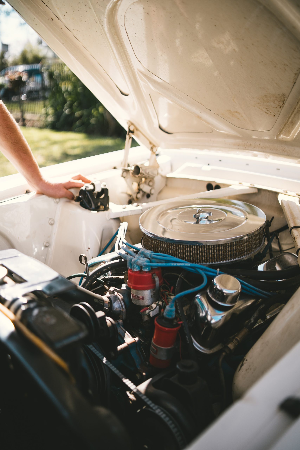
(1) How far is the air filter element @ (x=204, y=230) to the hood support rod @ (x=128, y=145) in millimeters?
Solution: It comes to 796 mm.
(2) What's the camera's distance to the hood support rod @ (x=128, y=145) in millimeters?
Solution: Close to 1885 mm.
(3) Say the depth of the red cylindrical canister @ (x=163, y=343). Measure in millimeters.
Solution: The depth is 1028 mm.
